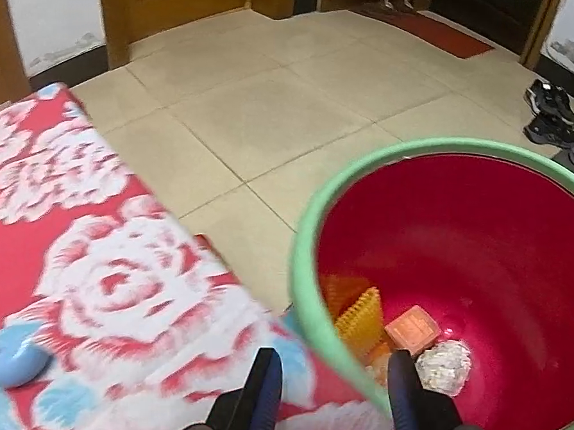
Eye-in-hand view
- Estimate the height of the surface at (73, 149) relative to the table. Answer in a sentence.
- Relative to the table, the height of the surface at (73, 149) is 0 mm.
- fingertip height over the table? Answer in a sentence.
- To bring its tips level with the table, the hand must descend 21 mm.
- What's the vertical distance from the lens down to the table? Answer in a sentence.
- The camera is 146 mm above the table.
